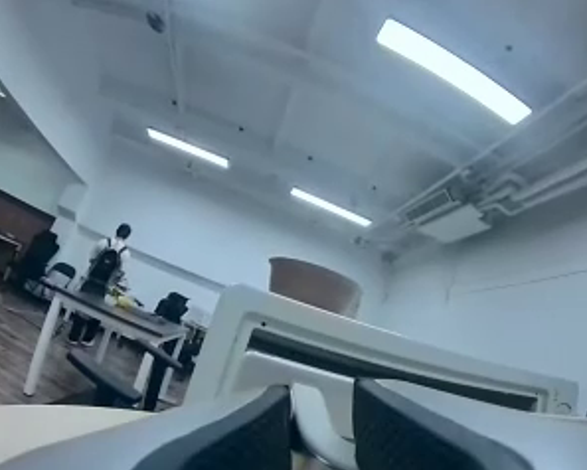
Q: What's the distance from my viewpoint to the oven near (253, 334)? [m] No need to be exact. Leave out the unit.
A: 0.2
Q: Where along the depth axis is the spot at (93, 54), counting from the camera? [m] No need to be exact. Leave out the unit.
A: 3.1
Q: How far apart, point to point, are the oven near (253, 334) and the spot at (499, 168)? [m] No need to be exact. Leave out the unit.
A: 3.4
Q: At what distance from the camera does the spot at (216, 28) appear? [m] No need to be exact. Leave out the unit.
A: 2.6
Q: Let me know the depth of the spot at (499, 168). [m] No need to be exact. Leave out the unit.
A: 2.7
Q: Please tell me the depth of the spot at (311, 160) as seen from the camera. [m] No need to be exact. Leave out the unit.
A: 4.1
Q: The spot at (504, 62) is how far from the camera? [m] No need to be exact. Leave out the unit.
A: 2.0
